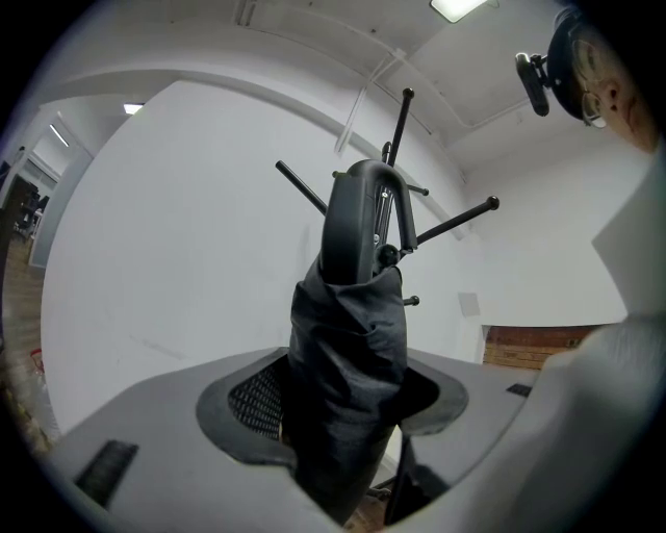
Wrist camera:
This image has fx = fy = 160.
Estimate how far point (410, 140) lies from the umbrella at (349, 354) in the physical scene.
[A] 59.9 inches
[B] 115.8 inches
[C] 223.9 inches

A

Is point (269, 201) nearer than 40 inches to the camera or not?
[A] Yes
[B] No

A

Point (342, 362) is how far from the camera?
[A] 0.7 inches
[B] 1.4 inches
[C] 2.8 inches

C

